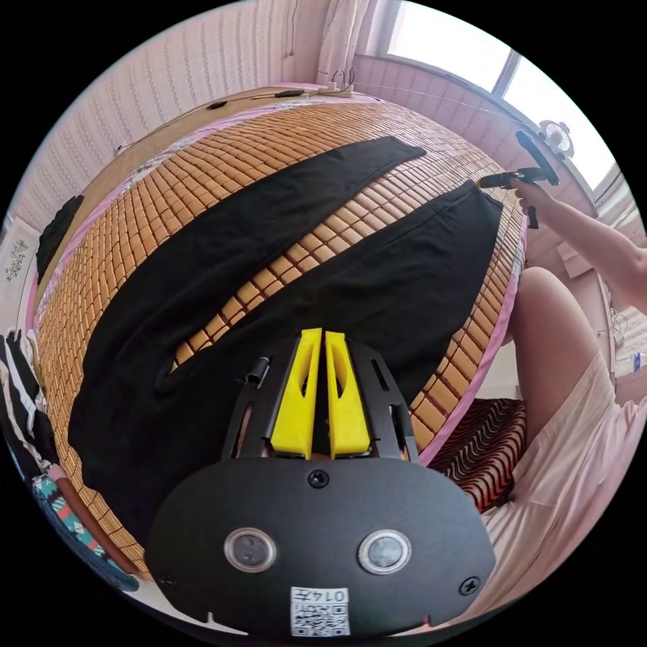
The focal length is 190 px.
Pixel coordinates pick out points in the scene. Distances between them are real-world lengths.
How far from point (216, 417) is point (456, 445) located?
456mm

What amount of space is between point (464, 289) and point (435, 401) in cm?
17.2

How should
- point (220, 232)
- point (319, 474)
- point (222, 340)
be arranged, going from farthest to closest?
point (220, 232), point (222, 340), point (319, 474)

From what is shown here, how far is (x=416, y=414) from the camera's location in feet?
0.645

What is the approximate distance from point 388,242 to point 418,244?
50 mm

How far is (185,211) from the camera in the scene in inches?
10.15

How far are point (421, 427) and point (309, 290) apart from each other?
212 mm

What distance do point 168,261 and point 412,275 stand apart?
36.2cm

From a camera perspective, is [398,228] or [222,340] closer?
[222,340]

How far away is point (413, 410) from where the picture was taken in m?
0.198

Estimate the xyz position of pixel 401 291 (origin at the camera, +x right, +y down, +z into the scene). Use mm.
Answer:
(96, -48, 226)

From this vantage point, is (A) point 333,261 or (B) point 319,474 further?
(A) point 333,261

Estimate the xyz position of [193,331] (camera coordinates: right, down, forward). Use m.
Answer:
(-0.159, 0.002, 0.197)

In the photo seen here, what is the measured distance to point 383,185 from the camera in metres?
0.298

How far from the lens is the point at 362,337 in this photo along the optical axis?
0.207 meters

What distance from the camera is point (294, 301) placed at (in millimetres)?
214

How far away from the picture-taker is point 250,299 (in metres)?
0.218

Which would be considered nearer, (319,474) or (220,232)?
(319,474)

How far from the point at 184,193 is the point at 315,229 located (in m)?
0.318

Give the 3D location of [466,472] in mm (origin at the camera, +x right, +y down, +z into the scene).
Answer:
(267, 269, 236)

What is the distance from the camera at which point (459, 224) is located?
281 millimetres

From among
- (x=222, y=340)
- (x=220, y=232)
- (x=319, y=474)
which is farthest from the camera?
(x=220, y=232)

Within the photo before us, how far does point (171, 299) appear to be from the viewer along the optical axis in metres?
0.189
